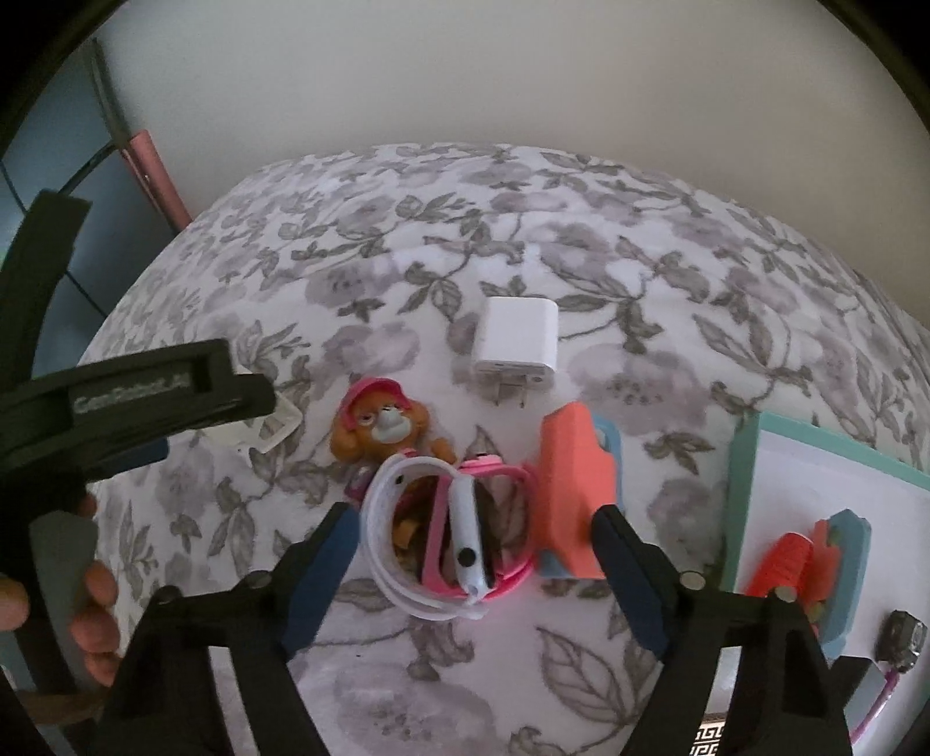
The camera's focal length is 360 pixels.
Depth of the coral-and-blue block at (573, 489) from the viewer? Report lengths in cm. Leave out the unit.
12.3
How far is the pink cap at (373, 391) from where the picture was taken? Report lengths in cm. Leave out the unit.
15.6
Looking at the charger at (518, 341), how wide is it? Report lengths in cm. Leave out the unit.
3.9
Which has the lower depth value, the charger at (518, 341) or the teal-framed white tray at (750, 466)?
teal-framed white tray
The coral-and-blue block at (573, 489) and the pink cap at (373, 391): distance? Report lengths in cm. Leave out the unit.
9.4
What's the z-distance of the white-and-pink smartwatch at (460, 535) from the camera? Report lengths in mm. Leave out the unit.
106
